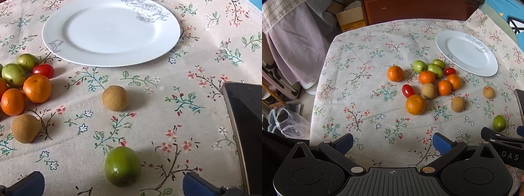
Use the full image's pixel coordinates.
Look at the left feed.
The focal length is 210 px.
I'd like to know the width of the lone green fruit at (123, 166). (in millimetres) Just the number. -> 28
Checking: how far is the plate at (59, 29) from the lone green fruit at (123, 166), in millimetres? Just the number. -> 239
